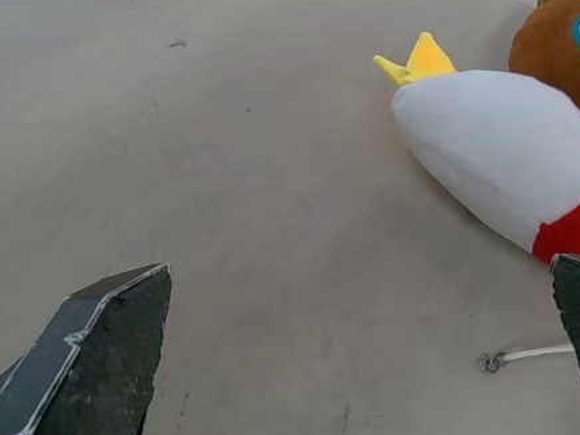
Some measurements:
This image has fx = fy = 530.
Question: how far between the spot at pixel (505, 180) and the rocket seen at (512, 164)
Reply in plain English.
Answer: The segment joining the spot at pixel (505, 180) and the rocket seen at (512, 164) has a length of 0.006 meters.

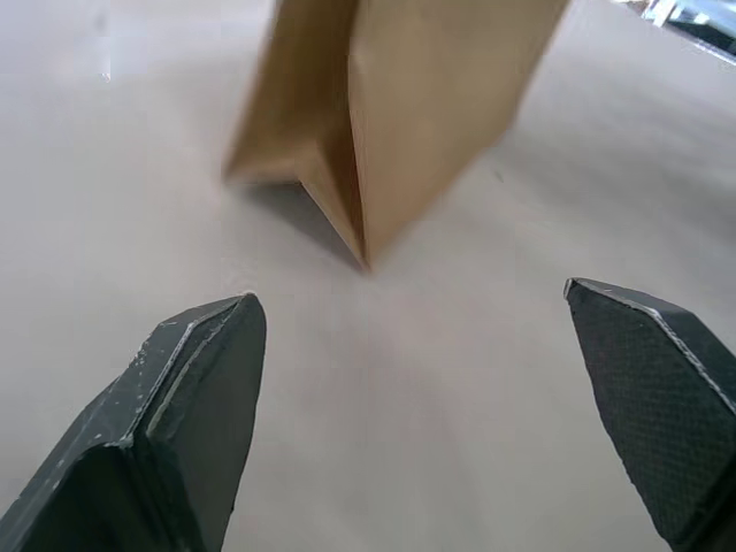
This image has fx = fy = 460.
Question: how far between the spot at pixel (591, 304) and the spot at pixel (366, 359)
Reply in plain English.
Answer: The segment joining the spot at pixel (591, 304) and the spot at pixel (366, 359) has a length of 0.080 meters.

